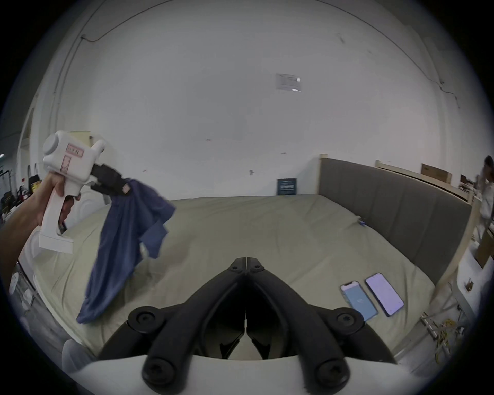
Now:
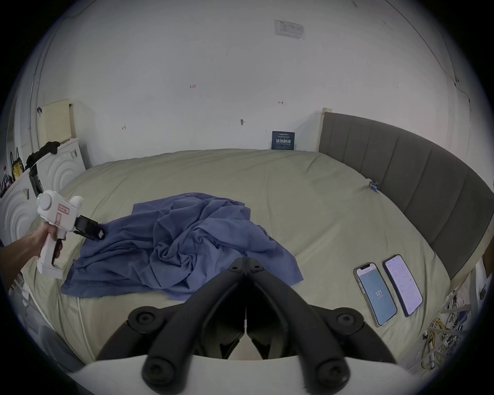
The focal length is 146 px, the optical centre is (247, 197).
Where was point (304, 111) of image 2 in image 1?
[303, 158]
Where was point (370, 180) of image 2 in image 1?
[359, 217]
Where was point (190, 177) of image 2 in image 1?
[214, 224]
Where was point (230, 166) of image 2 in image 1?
[245, 215]
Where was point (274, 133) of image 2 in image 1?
[278, 180]
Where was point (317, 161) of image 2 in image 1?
[316, 204]
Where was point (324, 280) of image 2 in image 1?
[317, 294]
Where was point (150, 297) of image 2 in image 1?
hidden
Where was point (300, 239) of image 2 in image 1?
[300, 269]
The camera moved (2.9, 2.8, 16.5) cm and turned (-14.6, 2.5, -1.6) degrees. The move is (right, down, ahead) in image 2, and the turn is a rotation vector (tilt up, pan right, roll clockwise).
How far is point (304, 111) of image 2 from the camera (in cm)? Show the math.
Same point in image 1: (303, 158)
Lens distortion: too large to triangulate
Estimated depth: about 90.4 cm
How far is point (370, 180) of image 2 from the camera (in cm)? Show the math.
Same point in image 1: (359, 217)
Lens distortion: too large to triangulate
Estimated depth: about 46.6 cm
